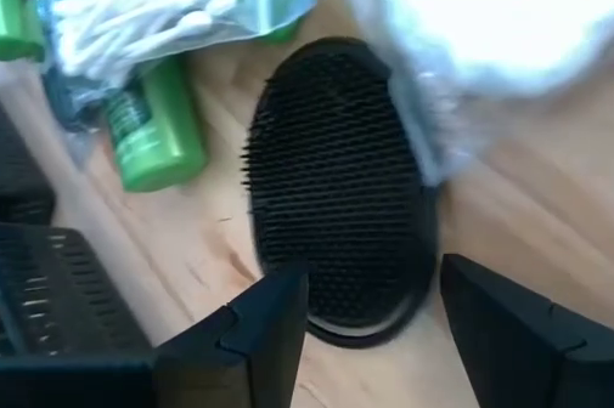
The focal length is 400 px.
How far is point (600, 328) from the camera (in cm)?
6.5
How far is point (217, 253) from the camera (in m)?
0.17
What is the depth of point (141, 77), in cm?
14.5
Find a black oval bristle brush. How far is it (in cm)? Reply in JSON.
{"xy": [337, 188], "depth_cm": 12.0}
